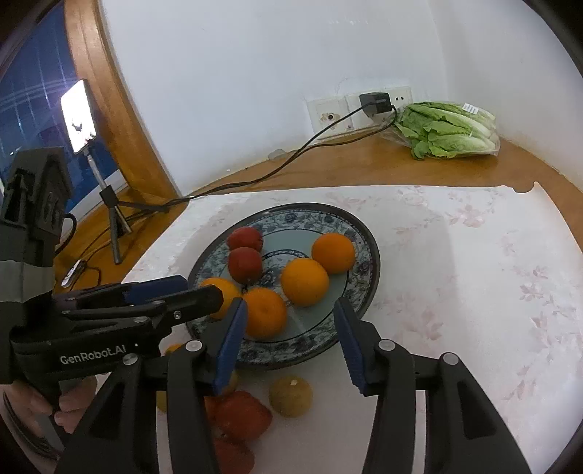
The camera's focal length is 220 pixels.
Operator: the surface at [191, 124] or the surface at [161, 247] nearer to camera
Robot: surface at [161, 247]
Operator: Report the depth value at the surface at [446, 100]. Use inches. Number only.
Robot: 15.9
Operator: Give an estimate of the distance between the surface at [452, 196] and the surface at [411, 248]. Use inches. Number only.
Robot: 4.0
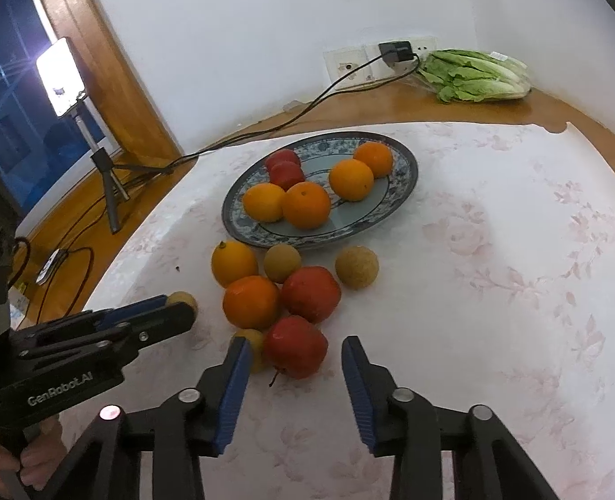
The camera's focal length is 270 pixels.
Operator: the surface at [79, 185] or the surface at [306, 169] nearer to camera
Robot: surface at [306, 169]
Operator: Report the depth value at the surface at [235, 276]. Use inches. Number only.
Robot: 6.6
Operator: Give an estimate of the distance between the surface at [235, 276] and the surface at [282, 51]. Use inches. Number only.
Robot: 18.2
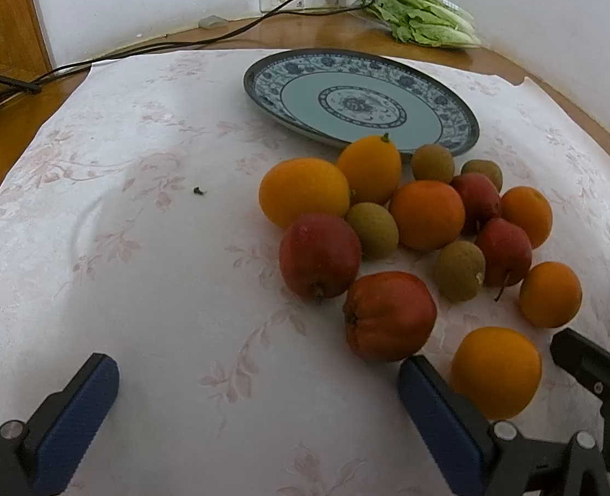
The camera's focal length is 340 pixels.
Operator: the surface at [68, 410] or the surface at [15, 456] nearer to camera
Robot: surface at [15, 456]
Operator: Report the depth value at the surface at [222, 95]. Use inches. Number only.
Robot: 9.2
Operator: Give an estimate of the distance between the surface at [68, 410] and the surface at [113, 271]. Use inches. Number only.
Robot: 2.9
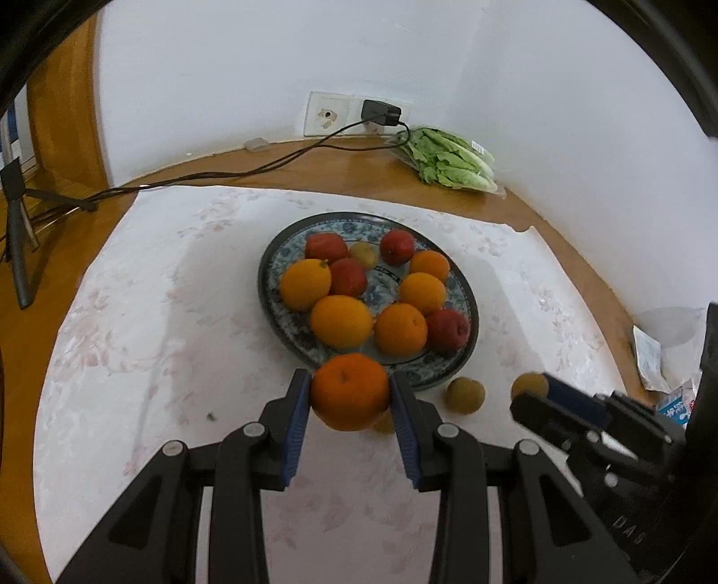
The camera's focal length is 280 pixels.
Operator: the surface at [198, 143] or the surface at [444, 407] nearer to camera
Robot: surface at [444, 407]
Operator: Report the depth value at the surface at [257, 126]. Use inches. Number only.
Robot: 13.7
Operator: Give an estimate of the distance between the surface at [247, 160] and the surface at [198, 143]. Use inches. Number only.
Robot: 3.4
